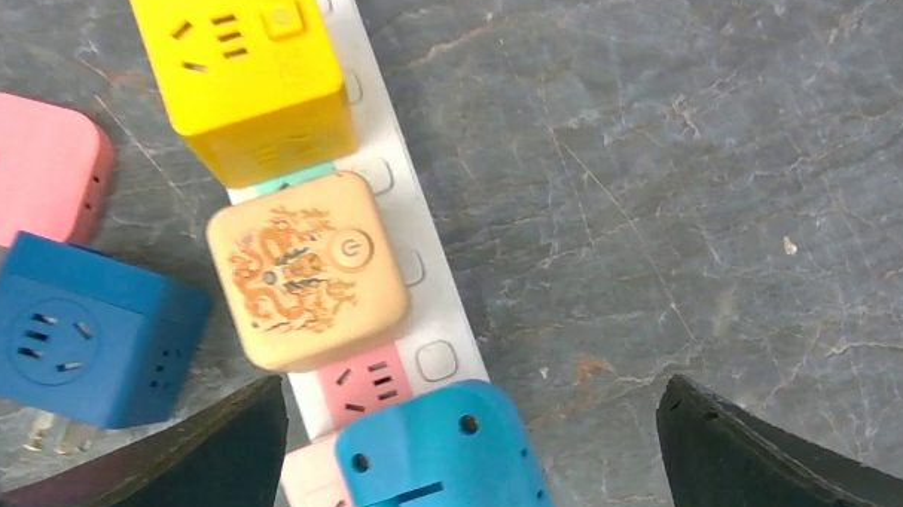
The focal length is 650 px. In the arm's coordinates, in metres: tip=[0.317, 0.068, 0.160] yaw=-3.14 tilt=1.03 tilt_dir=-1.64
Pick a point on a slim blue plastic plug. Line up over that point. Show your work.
Slim blue plastic plug: pixel (436, 455)
Where the gripper would land: (460, 390)
Offset right in the picture ≈ -0.006 m
Offset up in the picture ≈ -0.018 m
Picture right, in the arm's axes = (cos(yaw), sin(yaw)) = (cos(-3.14), sin(-3.14)) = (-1.000, -0.002)
Picture up, in the arm's axes = (-sin(yaw), cos(yaw)) = (0.002, -1.000)
Move = offset right * picture right + offset up * picture up = -0.006 * (-1.000, -0.002) + (-0.018) * (0.002, -1.000) = (0.006, 0.018) m
Goal = tip + move = (0.317, 0.068) + (0.006, 0.018) = (0.323, 0.086) m
Distance to move = sqrt(0.006^2 + 0.018^2) = 0.019 m
Already lined up (within 0.02 m)? 0.019 < 0.02, so yes
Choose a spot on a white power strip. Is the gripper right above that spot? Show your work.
White power strip: pixel (441, 357)
Where the gripper would land: (460, 390)
Offset right in the picture ≈ -0.001 m
Offset up in the picture ≈ 0.016 m
Picture right, in the arm's axes = (cos(yaw), sin(yaw)) = (cos(-3.14), sin(-3.14)) = (-1.000, -0.002)
Picture up, in the arm's axes = (-sin(yaw), cos(yaw)) = (0.002, -1.000)
Move = offset right * picture right + offset up * picture up = -0.001 * (-1.000, -0.002) + 0.016 * (0.002, -1.000) = (0.001, -0.016) m
Goal = tip + move = (0.317, 0.068) + (0.001, -0.016) = (0.318, 0.052) m
Distance to move = sqrt(0.001^2 + (-0.016)^2) = 0.016 m
Lined up (within 0.02 m)? 0.016 < 0.02, so yes
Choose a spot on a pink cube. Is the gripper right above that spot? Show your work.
Pink cube: pixel (33, 156)
Where the gripper would land: (460, 390)
Offset right in the picture ≈ -0.176 m
Offset up in the picture ≈ 0.100 m
Picture right, in the arm's axes = (cos(yaw), sin(yaw)) = (cos(-3.14), sin(-3.14)) = (-1.000, -0.002)
Picture up, in the arm's axes = (-sin(yaw), cos(yaw)) = (0.002, -1.000)
Move = offset right * picture right + offset up * picture up = -0.176 * (-1.000, -0.002) + 0.100 * (0.002, -1.000) = (0.176, -0.100) m
Goal = tip + move = (0.317, 0.068) + (0.176, -0.100) = (0.493, -0.032) m
Distance to move = sqrt(0.176^2 + (-0.100)^2) = 0.202 m
Lined up (within 0.02 m)? 0.202 >= 0.02, so no
